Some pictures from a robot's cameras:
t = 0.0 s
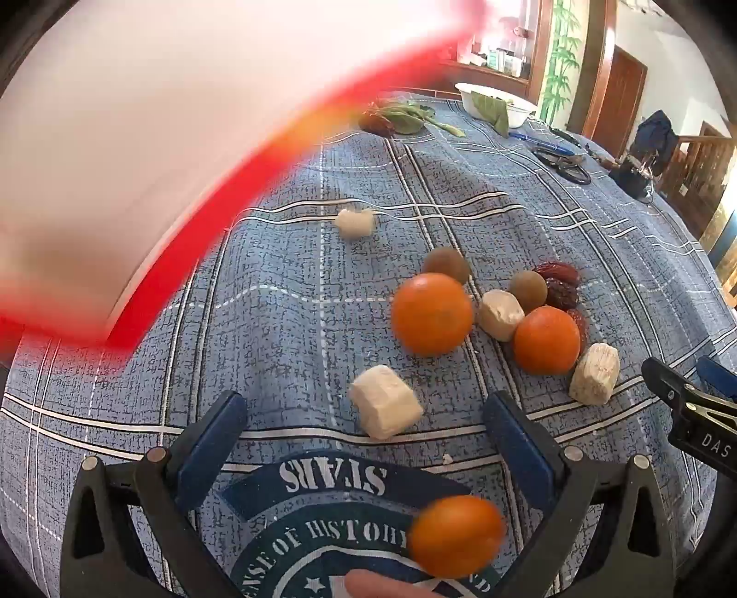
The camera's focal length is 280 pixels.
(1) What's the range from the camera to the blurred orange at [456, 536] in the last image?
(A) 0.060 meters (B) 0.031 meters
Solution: (A) 0.060 meters
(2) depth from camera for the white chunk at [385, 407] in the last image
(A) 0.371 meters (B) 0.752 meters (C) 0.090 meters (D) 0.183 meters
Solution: (C) 0.090 meters
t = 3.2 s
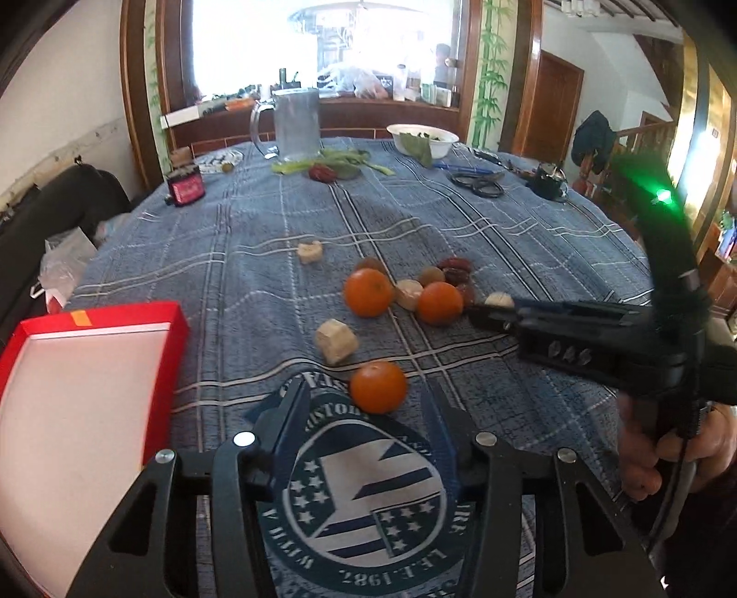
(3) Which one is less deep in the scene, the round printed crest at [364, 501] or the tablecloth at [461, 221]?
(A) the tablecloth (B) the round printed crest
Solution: (B) the round printed crest
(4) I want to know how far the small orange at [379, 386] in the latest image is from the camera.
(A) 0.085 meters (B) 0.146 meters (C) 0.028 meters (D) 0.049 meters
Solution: (B) 0.146 meters
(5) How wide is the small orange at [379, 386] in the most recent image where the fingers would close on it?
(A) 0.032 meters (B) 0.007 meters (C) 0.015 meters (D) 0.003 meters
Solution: (A) 0.032 meters
